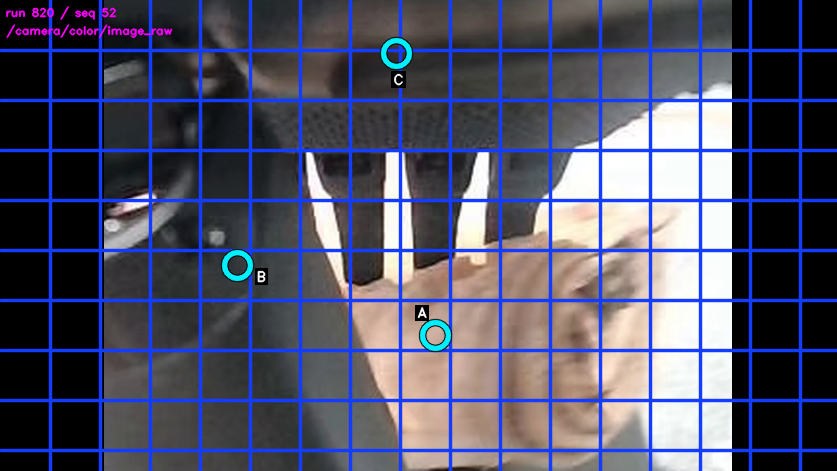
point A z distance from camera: 12.7 centimetres
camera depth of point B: 5.4 centimetres
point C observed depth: 5.7 centimetres
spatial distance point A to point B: 7.8 centimetres
